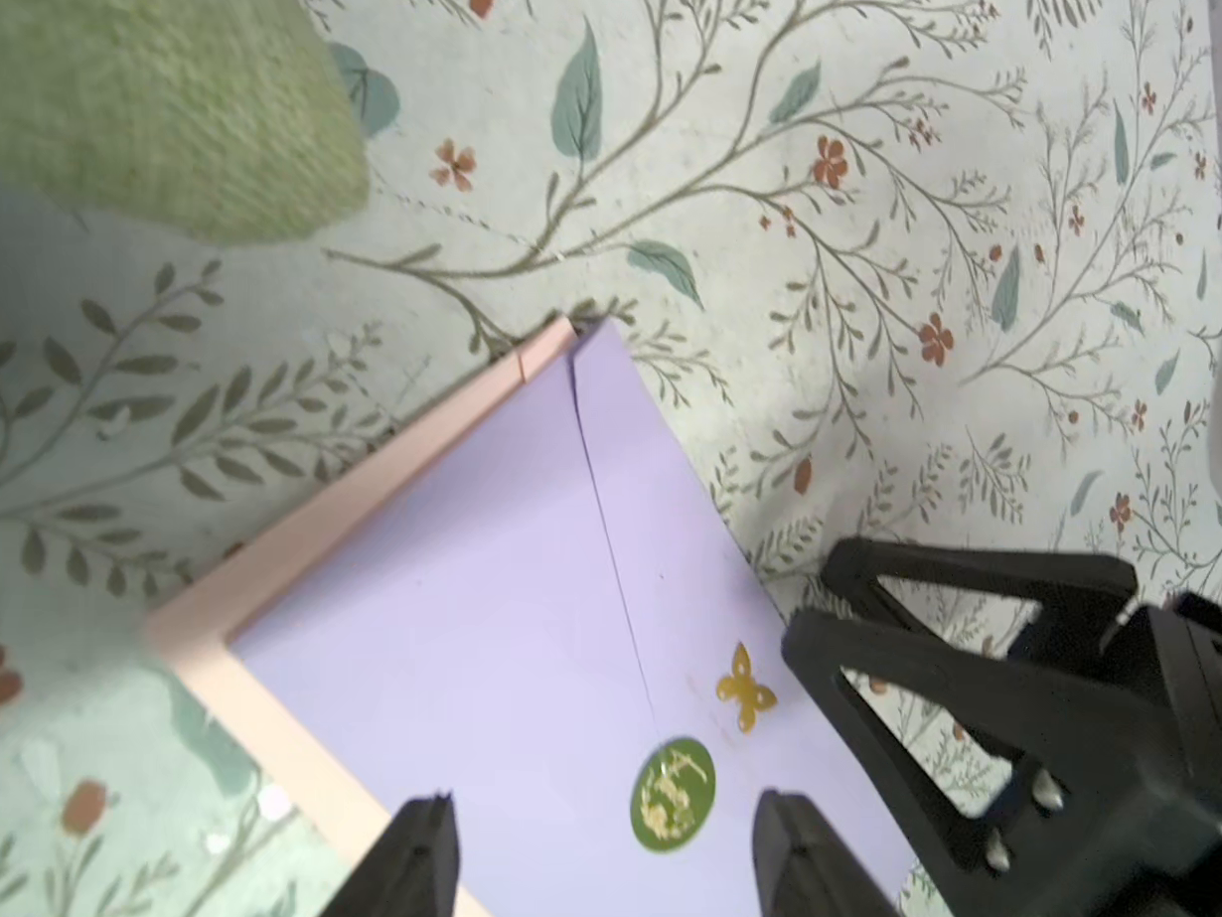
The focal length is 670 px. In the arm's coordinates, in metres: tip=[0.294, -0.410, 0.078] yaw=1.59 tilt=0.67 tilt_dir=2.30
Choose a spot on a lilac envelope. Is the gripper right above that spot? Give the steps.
Lilac envelope: pixel (514, 636)
Going straight down, the gripper lands at: (480, 683)
Offset right in the image ≈ 0.008 m
Offset up in the image ≈ 0.009 m
Image right, in the arm's axes = (cos(yaw), sin(yaw)) = (cos(1.59), sin(1.59)) = (-0.019, 1.000)
Image up, in the arm's axes = (-sin(yaw), cos(yaw)) = (-1.000, -0.019)
Move = offset right * image right + offset up * image up = 0.008 * (-0.019, 1.000) + 0.009 * (-1.000, -0.019) = (-0.009, 0.008) m
Goal = tip + move = (0.294, -0.410) + (-0.009, 0.008) = (0.285, -0.402) m
Distance to move = sqrt((-0.009)^2 + 0.008^2) = 0.012 m
Lined up (within 0.02 m)? 0.012 < 0.02, so yes
